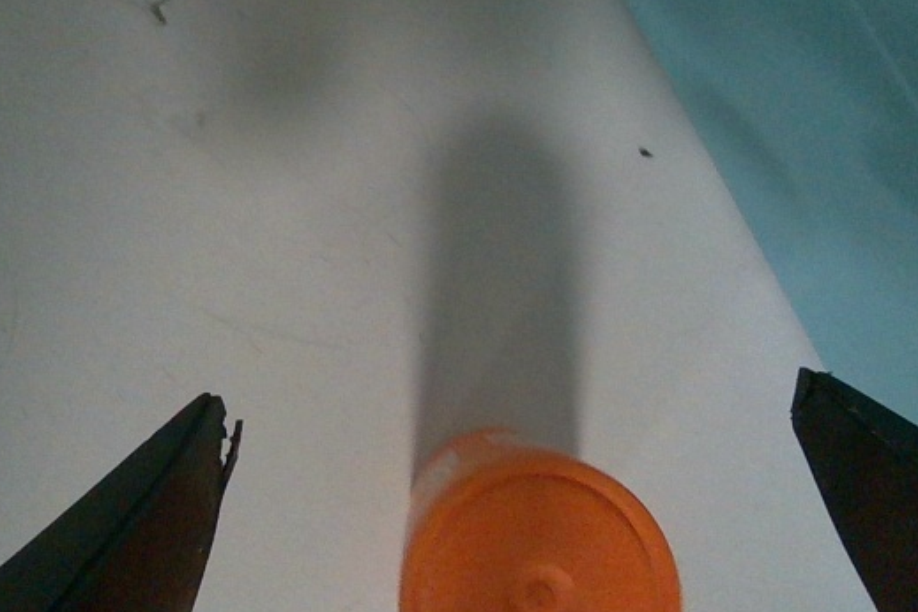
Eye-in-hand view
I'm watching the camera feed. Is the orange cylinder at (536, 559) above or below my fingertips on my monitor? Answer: Below.
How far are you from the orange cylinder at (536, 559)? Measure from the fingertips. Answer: ~2.8 centimetres.
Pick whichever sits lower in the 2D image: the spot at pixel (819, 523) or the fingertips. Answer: The spot at pixel (819, 523).
